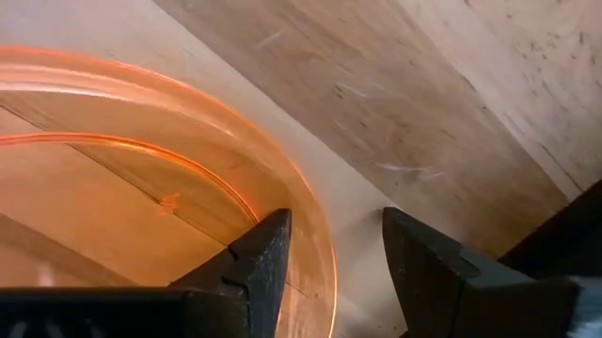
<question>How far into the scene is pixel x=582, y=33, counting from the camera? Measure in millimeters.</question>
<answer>Approx. 90 millimeters</answer>
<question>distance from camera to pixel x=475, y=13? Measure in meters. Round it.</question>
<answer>Approx. 0.09 meters</answer>
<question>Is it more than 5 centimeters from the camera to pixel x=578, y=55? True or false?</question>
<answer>True</answer>
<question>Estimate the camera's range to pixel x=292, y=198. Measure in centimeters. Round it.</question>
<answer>Approx. 11 centimeters</answer>
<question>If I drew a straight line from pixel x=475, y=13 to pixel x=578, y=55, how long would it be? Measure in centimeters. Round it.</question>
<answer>Approx. 4 centimeters</answer>
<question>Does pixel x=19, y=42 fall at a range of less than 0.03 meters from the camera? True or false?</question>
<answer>False</answer>
